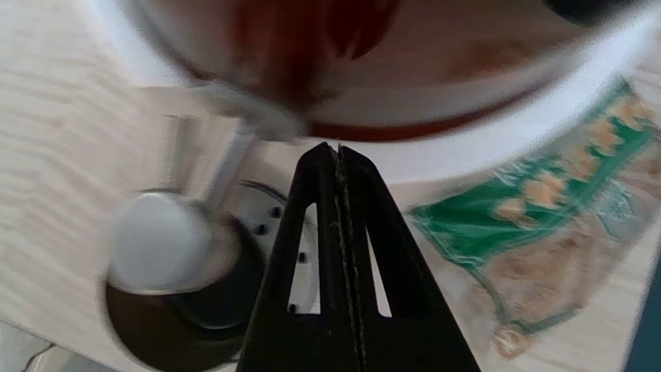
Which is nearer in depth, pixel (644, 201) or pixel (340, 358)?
pixel (340, 358)
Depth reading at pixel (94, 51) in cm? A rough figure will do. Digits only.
39
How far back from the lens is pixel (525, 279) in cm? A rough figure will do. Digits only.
34
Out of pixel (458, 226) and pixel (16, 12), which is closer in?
pixel (458, 226)
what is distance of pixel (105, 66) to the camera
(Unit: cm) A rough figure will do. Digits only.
39
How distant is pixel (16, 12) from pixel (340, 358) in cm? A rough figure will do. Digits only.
44
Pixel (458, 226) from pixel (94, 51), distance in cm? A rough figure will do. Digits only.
31
